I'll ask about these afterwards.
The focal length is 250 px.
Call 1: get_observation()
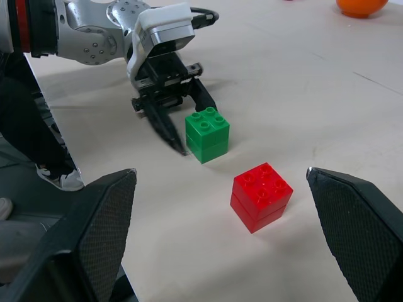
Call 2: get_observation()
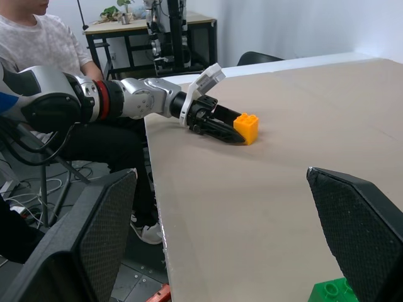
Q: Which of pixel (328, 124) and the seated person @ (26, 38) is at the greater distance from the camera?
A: The seated person @ (26, 38), I'd say.
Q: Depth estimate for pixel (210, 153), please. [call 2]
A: I'd say 393 mm.
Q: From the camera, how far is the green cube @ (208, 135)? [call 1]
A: It's about 220 mm away.
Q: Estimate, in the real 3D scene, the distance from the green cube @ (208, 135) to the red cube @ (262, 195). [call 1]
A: I'd say 75 mm.
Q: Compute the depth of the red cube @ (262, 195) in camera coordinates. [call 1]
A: 170 mm, roughly.
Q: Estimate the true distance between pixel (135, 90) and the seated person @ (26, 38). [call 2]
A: About 756 mm apart.
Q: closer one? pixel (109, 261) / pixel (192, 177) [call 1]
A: That's pixel (109, 261).
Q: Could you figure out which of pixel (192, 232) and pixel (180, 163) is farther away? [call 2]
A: Pixel (180, 163) lies farther out.
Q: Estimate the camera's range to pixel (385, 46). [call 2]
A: Somewhere near 717 mm.
